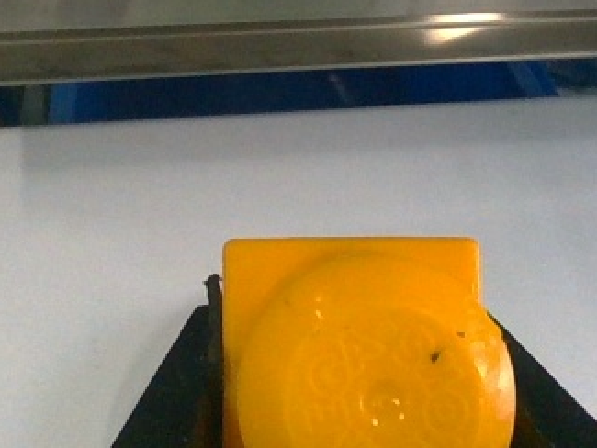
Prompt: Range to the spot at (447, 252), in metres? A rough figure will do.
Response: 0.09

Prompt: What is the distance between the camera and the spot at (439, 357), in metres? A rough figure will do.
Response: 0.07

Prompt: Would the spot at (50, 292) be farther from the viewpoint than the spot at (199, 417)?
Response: yes

